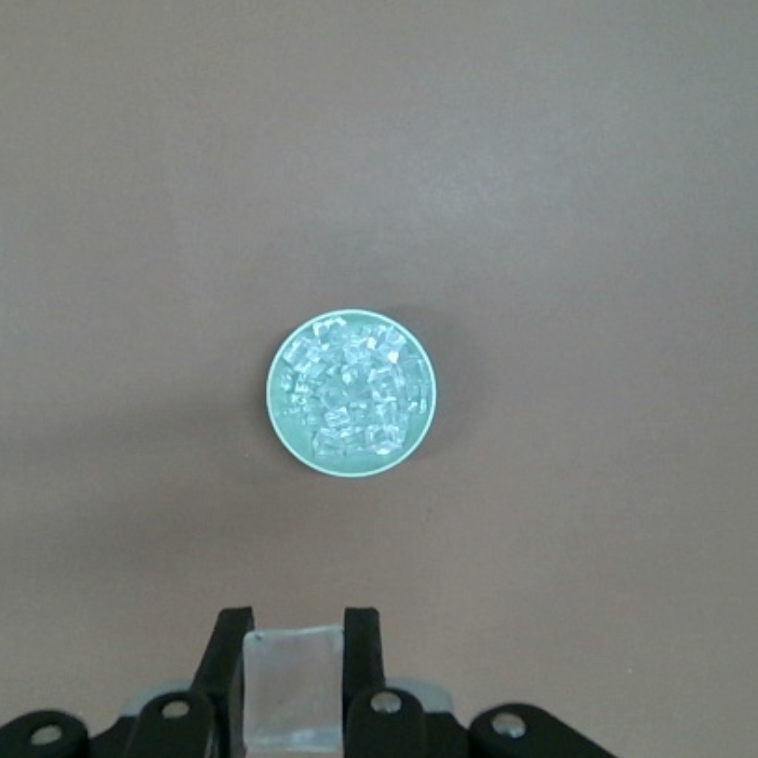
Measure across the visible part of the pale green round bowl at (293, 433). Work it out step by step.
Actual size ≈ 13.5 cm
Edge pixels: (351, 310), (351, 477)
Size in the image = 477 − 310 = 167 px
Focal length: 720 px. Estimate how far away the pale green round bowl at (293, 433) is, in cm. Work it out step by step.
Distance from the camera = focal length × actual size ÷ size in the image = 720 × 13.5 ÷ 167 = 58.2 cm
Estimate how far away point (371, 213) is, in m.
0.60
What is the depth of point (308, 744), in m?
0.15
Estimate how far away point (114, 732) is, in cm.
11.8
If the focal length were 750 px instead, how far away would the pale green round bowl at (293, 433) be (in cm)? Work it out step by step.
Distance from the camera = focal length × actual size ÷ size in the image = 750 × 13.5 ÷ 167 = 60.6 cm
